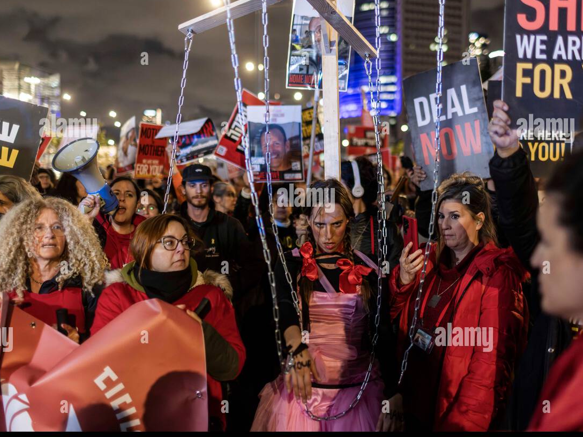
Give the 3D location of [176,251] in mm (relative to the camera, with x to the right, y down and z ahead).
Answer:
(-617, 179, 2981)

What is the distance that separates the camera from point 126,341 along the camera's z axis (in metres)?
2.56

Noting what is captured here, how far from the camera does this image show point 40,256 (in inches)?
130

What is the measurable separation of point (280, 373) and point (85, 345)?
1.19 m

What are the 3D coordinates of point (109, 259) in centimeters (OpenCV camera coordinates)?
(-153, 34, 468)

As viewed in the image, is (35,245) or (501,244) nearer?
(35,245)

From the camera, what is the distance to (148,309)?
262 cm

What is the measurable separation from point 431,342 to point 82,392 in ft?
5.84

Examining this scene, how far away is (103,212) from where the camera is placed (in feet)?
16.6

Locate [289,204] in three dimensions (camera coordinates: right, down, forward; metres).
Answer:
(-0.02, -0.15, 6.03)

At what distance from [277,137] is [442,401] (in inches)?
157

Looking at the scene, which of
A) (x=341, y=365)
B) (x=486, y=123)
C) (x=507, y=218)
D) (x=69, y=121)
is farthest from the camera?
(x=69, y=121)

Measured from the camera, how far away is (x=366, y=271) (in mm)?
3163

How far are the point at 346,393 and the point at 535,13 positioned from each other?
2313 mm

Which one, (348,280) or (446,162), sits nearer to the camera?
(348,280)

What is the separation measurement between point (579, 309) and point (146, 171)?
898 centimetres

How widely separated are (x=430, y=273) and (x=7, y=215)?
2.54 metres

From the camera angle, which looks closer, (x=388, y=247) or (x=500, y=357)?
(x=500, y=357)

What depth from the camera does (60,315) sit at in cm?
296

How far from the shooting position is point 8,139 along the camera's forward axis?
14.2 feet

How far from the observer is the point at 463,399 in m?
2.84

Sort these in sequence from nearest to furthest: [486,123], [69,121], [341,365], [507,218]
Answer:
1. [507,218]
2. [341,365]
3. [486,123]
4. [69,121]

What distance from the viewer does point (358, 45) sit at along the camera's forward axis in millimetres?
3848
